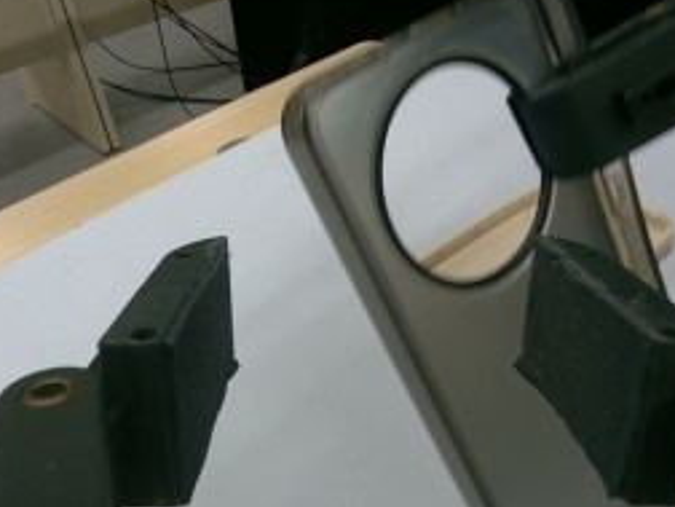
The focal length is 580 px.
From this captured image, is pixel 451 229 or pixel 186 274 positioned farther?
pixel 451 229

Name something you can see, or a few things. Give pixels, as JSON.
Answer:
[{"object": "case", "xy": [435, 358]}]

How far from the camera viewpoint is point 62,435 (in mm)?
61

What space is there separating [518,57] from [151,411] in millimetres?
117

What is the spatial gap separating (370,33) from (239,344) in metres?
1.259

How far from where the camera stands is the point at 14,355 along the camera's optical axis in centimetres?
30.8

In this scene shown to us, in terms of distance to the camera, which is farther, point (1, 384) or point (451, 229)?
point (451, 229)

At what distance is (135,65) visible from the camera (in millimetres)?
2177

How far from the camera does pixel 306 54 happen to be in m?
1.496

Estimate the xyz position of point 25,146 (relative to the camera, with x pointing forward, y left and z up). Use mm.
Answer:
(1839, 1000, 344)

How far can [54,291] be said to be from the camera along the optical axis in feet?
1.129

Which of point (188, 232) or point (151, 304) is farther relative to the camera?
point (188, 232)

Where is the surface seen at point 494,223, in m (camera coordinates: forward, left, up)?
(0.363, -0.098, 0.019)

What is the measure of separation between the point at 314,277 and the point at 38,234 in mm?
220

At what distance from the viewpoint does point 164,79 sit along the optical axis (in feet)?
6.828

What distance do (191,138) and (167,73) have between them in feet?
5.739

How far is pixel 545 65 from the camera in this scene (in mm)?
144

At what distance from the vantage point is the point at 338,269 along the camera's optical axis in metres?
0.347
